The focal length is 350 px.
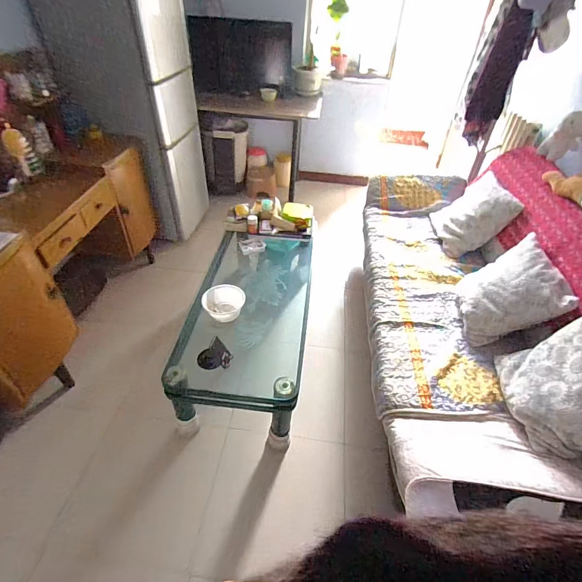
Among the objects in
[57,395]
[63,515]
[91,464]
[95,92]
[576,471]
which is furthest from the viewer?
[95,92]

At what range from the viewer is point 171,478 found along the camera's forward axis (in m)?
1.423

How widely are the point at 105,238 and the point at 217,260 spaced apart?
71.9cm

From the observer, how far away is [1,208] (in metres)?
1.596

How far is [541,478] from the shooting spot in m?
1.012

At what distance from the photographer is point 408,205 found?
225.7 cm

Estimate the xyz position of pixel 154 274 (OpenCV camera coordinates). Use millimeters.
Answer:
(-970, -120, 2475)

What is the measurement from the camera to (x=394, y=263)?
6.092 ft

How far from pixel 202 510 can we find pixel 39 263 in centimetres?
119.0

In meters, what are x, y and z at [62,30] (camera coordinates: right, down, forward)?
(-1.195, -1.362, 1.825)

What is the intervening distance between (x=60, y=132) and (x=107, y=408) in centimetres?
149.6

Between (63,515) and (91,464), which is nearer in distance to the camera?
(63,515)

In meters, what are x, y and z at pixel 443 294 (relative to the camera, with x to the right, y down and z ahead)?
(0.753, 0.018, 1.728)

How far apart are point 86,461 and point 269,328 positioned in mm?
966

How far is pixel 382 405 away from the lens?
130.5 cm

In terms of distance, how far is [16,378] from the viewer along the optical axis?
1.445 m

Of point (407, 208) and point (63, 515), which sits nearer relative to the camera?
point (63, 515)

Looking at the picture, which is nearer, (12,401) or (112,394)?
(12,401)

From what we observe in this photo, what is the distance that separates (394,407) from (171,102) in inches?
81.38

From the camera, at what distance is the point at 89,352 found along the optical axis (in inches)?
73.44

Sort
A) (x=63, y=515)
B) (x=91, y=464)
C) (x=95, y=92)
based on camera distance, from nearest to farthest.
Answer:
1. (x=63, y=515)
2. (x=91, y=464)
3. (x=95, y=92)

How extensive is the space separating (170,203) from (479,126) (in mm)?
2112

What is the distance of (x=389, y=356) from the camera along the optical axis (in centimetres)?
142.2
